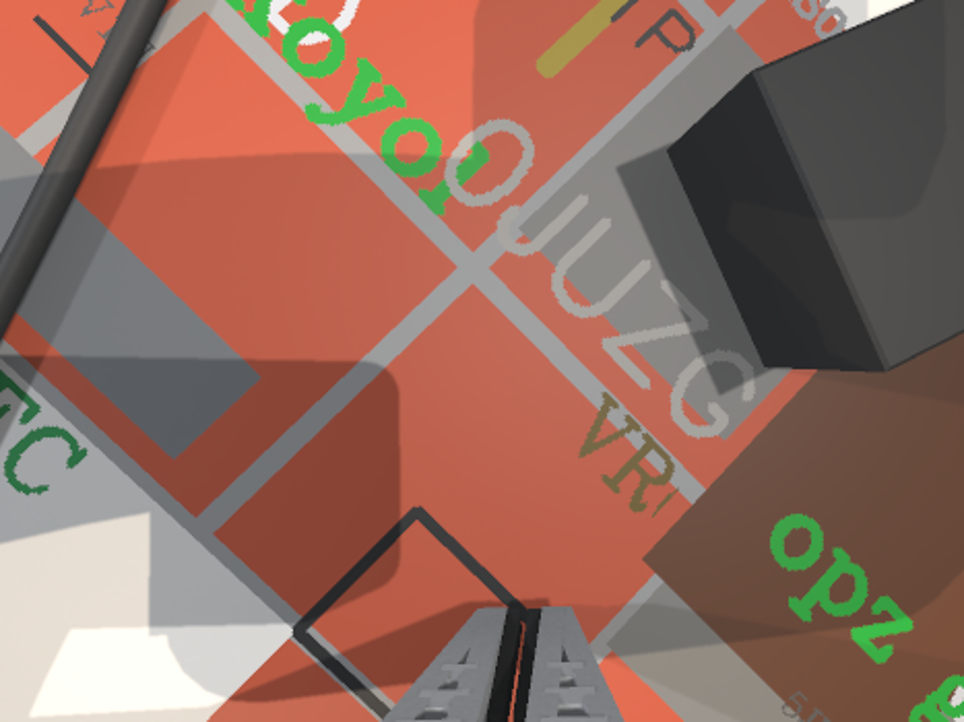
The cube: how far above or below the gripper axis, as the wrist camera sees it?
64 mm up in the wrist view.

how far forward along the gripper's axis is the surface at [424, 473] relative to the finger tips
The surface at [424, 473]: 9 mm.

From the tips of the fingers, how far forward along the approach axis is the surface at [137, 329]?
Around 6 mm to go.

how far do the fingers have to go forward to get to the surface at [599, 506]
12 mm ahead.

Horizontally speaking, is the cube right of the tool tip?
yes

